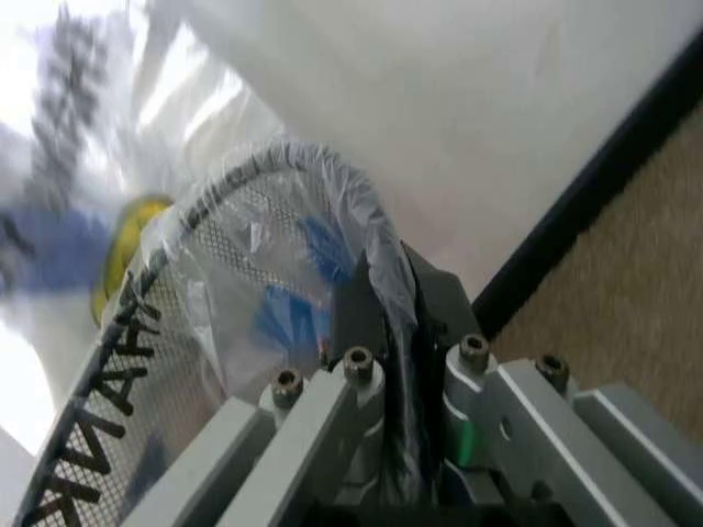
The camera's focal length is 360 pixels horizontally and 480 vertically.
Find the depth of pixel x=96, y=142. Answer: roughly 0.266 meters
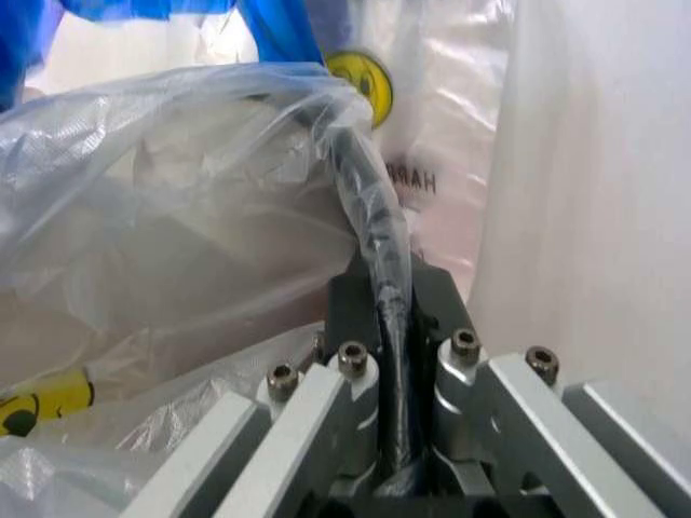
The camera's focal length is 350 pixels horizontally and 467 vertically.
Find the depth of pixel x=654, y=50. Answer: roughly 0.274 meters
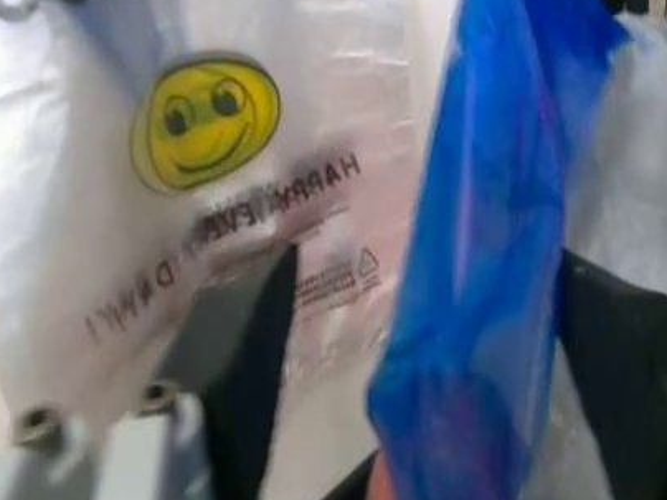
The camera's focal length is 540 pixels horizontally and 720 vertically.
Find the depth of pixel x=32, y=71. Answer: roughly 0.273 meters
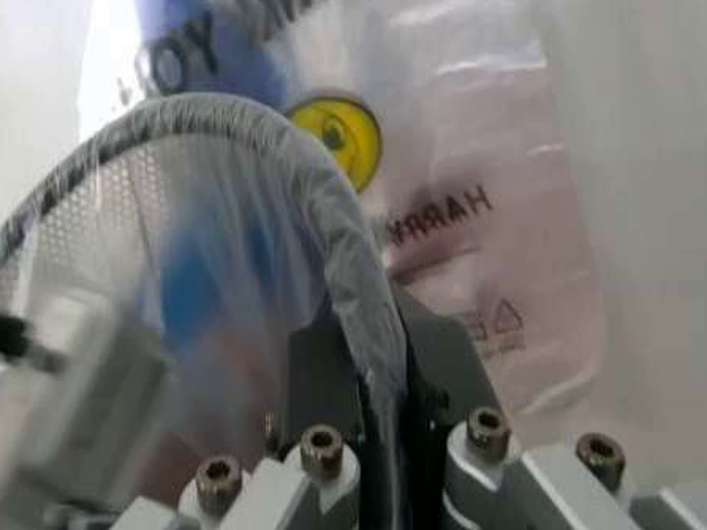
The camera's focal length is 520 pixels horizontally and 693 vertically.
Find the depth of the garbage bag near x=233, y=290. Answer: roughly 0.156 meters
